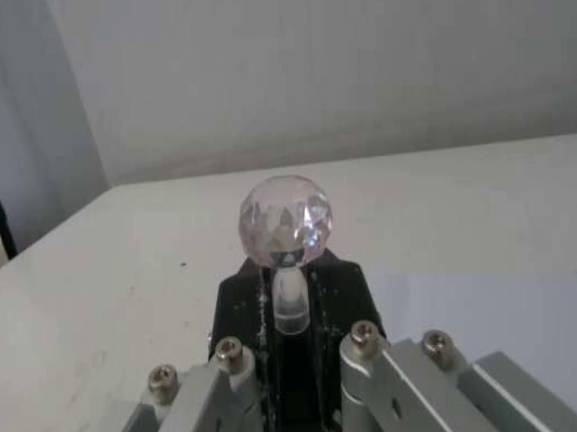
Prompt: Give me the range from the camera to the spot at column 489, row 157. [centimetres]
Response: Seen from the camera, the spot at column 489, row 157 lies at a depth of 38.1 centimetres.

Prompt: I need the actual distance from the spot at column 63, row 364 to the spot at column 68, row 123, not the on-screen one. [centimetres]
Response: The spot at column 63, row 364 and the spot at column 68, row 123 are 48.7 centimetres apart.

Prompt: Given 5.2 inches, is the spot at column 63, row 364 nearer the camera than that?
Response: no

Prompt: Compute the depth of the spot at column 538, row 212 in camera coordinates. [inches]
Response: The camera is separated from the spot at column 538, row 212 by 12.0 inches.

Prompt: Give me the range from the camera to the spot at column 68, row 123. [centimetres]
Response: The range from the camera to the spot at column 68, row 123 is 65.8 centimetres.

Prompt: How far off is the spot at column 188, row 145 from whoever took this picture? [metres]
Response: The distance from the camera to the spot at column 188, row 145 is 0.564 metres.

